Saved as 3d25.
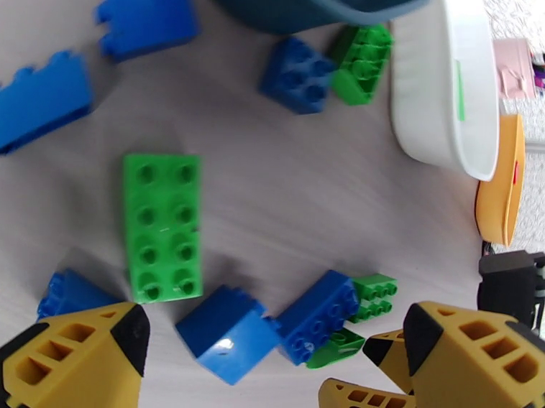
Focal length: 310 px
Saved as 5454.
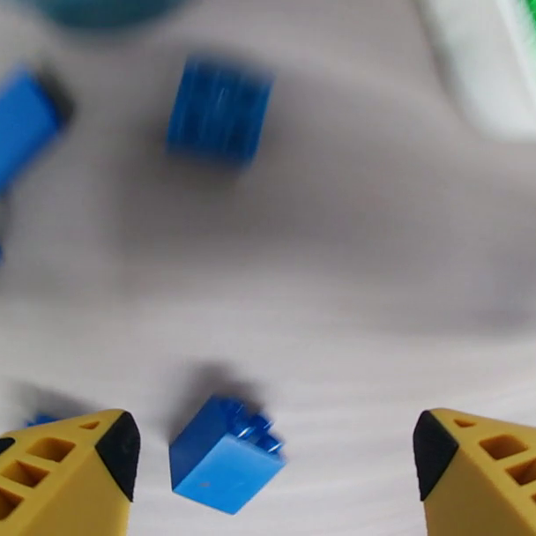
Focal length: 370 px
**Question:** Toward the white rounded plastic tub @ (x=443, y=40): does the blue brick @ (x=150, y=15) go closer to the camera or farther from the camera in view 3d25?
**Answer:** farther

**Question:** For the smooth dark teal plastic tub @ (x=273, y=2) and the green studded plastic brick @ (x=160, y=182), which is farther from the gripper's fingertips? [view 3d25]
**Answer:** the smooth dark teal plastic tub

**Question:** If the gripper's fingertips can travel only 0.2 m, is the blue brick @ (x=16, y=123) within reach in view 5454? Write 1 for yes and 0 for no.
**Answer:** 1

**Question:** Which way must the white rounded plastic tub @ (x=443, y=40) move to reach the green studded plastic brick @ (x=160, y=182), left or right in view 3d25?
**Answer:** left

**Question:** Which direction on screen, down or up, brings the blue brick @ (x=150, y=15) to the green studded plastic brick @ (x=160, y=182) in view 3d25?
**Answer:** down

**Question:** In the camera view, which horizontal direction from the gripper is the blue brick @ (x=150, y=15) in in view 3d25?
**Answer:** left

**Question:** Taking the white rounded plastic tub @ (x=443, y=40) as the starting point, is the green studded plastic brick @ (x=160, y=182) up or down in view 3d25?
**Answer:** down

